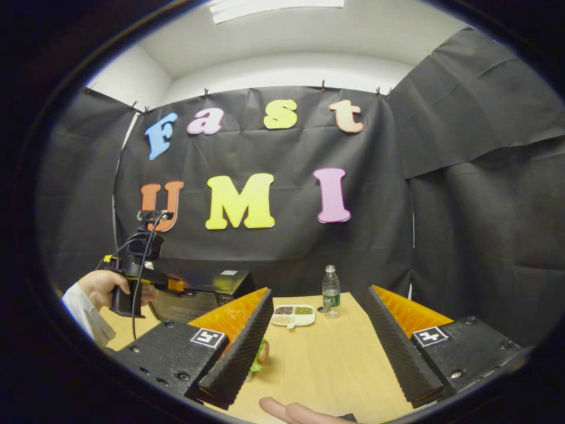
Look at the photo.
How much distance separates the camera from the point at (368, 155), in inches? About 37 inches.
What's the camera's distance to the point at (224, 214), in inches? About 38 inches.
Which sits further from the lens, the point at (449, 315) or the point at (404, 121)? The point at (404, 121).
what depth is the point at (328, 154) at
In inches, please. About 38 inches.
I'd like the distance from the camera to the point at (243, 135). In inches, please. About 40 inches.
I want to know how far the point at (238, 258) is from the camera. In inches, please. About 36 inches.
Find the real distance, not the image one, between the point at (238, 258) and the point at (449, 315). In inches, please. About 42 inches.
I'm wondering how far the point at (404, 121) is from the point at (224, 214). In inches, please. About 47 inches.
